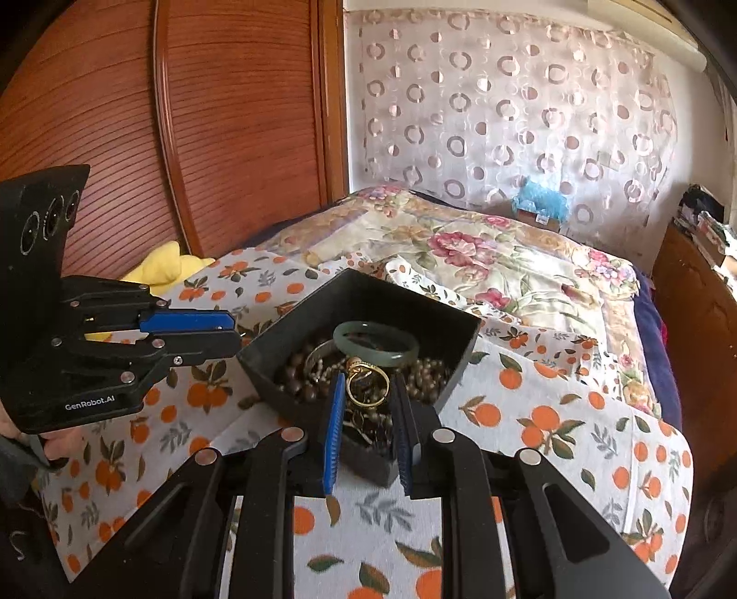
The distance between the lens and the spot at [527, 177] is 150.8cm.
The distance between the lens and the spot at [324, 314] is 24.5cm.
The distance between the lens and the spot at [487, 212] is 179.1cm.
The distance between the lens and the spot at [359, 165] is 209.2cm.
